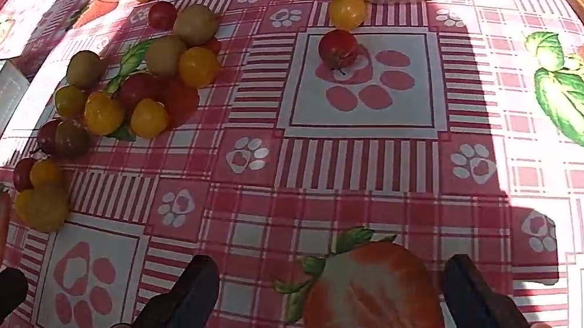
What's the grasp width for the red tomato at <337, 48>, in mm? 19 mm
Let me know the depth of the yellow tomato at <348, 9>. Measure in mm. 171 mm
